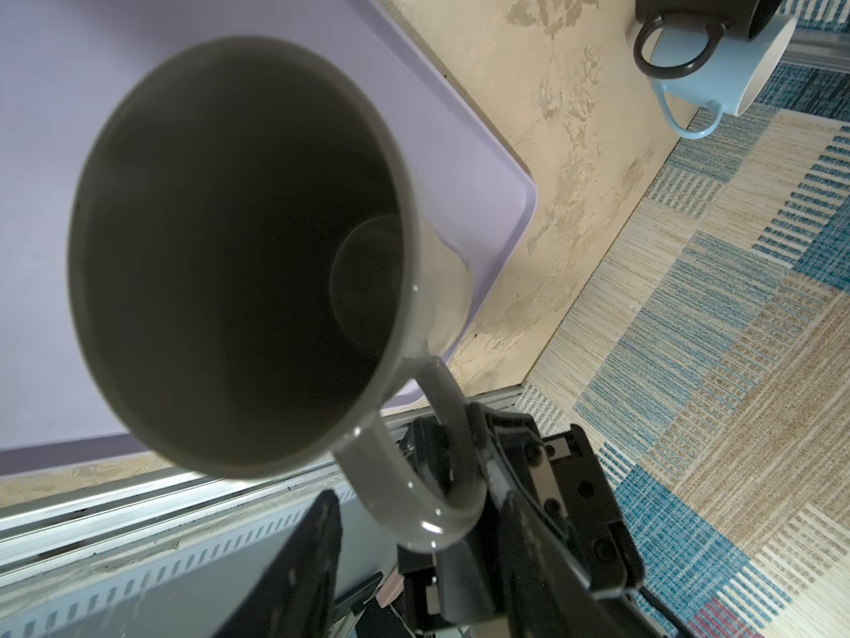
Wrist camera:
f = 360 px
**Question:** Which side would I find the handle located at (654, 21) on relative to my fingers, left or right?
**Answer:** right

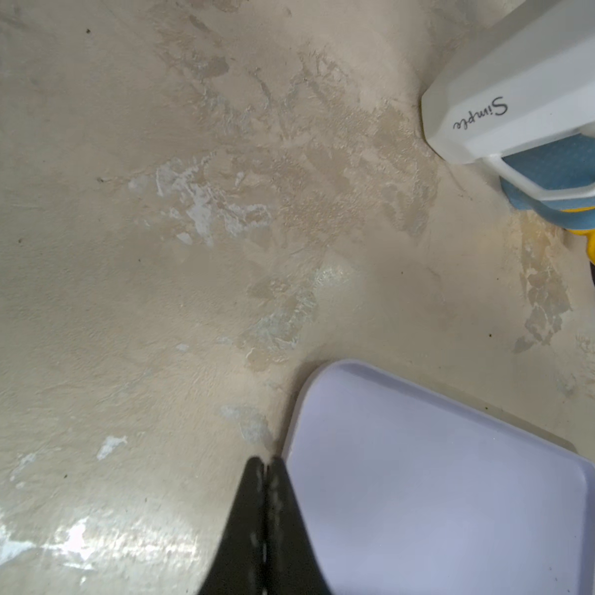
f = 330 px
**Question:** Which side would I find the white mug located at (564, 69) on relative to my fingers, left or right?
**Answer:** right

